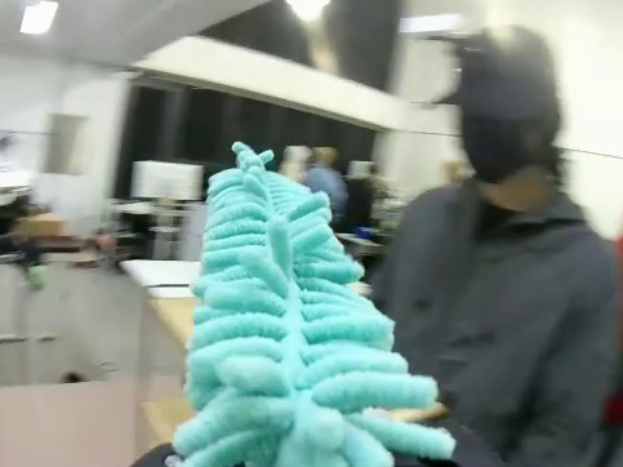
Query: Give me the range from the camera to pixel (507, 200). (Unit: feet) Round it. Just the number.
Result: 2
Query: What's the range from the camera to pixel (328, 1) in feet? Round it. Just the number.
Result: 21
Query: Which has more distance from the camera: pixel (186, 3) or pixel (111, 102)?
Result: pixel (111, 102)
